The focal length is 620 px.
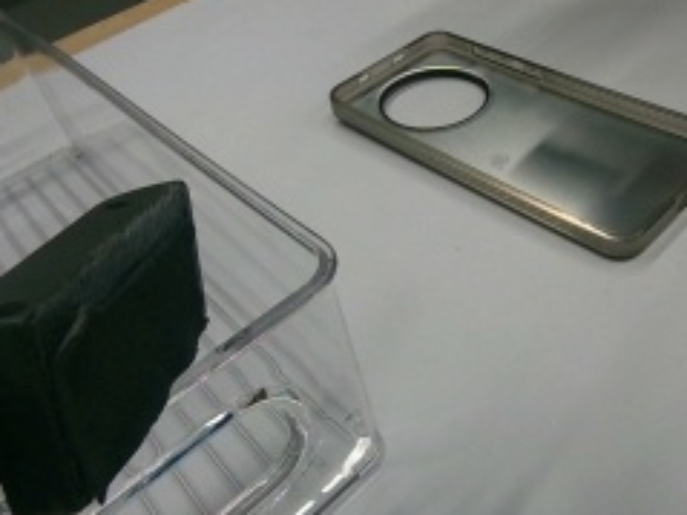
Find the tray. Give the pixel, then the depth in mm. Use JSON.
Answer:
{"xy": [33, 182], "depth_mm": 321}

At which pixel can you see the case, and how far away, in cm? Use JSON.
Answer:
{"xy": [536, 145], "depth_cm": 25.9}

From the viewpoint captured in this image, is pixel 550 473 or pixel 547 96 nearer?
pixel 550 473

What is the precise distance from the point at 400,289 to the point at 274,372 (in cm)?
10.0

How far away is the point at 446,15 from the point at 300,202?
0.180 meters

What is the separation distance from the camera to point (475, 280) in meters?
0.213

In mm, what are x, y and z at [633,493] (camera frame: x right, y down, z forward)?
(73, 60, 150)

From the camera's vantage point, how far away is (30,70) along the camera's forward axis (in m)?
0.295

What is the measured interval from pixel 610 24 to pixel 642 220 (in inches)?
6.34

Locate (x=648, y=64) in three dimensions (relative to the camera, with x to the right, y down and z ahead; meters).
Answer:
(0.150, -0.095, 0.286)

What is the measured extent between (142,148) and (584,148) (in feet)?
0.567

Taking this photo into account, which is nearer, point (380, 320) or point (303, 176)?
point (380, 320)

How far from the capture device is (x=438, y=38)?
1.114ft

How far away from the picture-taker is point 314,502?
167 millimetres

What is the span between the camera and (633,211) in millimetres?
219

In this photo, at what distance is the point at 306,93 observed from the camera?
333mm

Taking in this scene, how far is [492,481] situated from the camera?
0.531 feet

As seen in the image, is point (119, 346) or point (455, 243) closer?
point (119, 346)

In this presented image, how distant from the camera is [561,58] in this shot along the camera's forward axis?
0.306 metres
